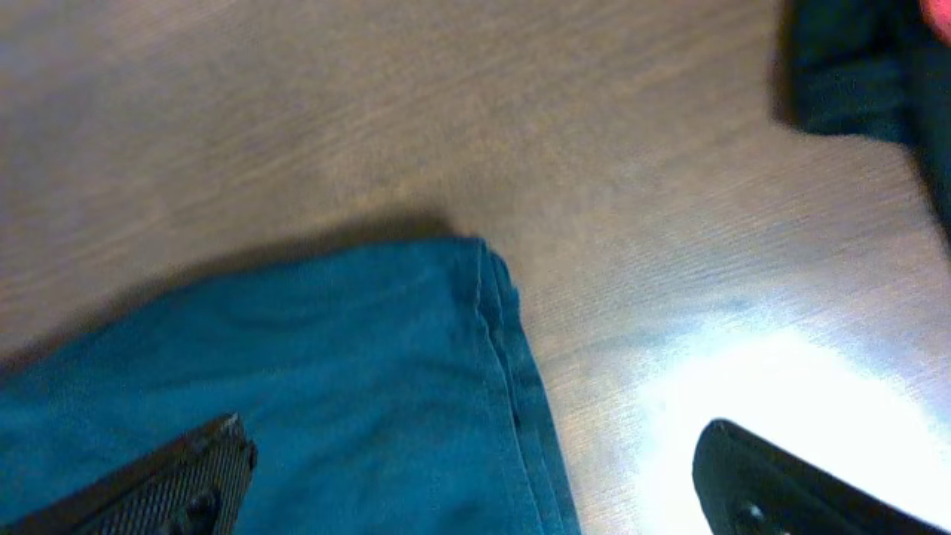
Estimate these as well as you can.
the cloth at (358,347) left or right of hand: left
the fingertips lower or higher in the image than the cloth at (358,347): lower
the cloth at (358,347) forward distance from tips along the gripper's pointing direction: 0.157m
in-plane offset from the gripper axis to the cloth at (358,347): left by 0.065m / down by 0.084m
